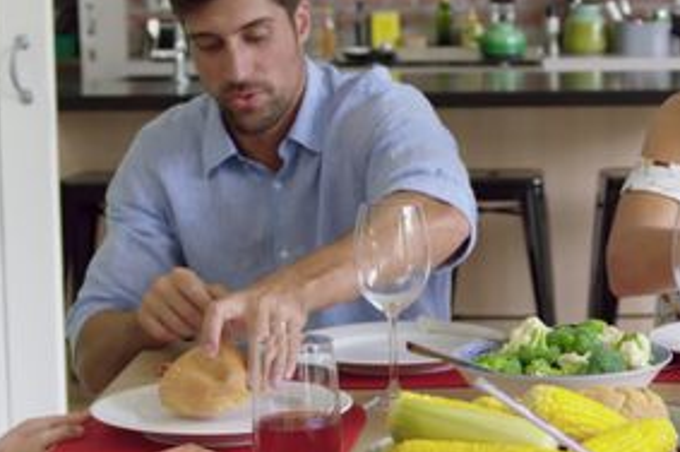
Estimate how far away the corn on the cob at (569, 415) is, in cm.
150.0
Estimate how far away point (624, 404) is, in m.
1.604
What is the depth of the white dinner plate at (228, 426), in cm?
180.0
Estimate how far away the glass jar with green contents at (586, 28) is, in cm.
750.0
